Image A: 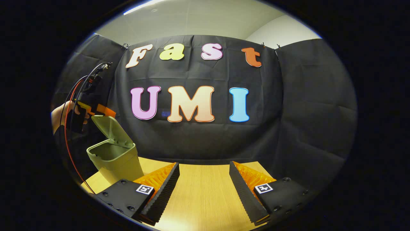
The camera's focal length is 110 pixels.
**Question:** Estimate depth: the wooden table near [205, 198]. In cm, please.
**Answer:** 37.4 centimetres

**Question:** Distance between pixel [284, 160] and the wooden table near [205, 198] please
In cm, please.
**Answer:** 84.3 centimetres

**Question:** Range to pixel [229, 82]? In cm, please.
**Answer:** 72.9 centimetres

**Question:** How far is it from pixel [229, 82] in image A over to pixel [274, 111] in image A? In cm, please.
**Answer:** 49.6 centimetres

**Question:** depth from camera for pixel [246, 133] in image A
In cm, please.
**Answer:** 79.1 centimetres

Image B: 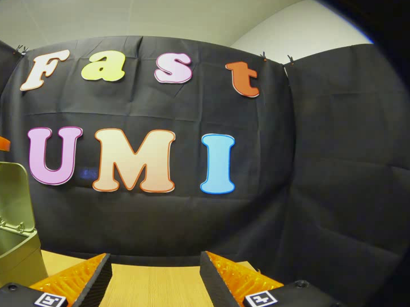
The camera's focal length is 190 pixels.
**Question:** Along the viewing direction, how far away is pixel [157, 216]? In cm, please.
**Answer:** 71.8 centimetres

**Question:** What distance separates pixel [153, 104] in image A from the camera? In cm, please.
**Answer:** 72.4 centimetres

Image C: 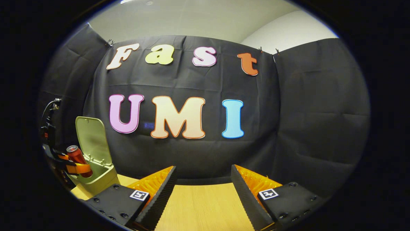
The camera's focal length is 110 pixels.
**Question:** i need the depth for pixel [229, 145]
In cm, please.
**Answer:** 73.6 centimetres

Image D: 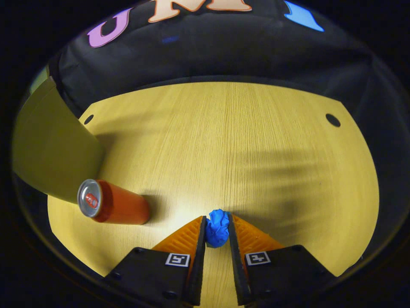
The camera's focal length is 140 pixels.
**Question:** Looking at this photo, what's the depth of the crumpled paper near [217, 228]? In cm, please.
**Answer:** 11.9 centimetres

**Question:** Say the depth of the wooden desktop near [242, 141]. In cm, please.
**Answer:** 23.0 centimetres

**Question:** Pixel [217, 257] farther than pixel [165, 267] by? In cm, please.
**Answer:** 8.7 centimetres

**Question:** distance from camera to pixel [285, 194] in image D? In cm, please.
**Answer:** 17.3 centimetres

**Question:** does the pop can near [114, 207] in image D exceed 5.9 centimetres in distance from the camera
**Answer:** Yes

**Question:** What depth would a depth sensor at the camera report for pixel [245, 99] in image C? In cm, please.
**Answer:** 79.7 centimetres

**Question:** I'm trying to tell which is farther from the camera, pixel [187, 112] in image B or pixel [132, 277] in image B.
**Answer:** Pixel [187, 112] in image B

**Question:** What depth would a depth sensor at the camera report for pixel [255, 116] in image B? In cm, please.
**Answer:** 93.9 centimetres

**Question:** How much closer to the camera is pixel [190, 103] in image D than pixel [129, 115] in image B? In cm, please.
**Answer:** 44.1 centimetres

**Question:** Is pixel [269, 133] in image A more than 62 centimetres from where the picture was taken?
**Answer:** Yes

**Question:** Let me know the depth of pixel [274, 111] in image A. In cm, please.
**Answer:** 77.7 centimetres

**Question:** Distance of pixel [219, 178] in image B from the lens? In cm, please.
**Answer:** 82.4 centimetres

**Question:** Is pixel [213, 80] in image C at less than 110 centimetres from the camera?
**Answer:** Yes

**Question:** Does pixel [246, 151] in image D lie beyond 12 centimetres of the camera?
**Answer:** Yes

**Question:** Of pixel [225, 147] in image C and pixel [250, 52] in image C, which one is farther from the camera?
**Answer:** Pixel [250, 52] in image C

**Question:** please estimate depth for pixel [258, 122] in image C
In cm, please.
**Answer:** 80.1 centimetres

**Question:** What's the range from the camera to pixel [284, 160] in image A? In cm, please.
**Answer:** 72.4 centimetres

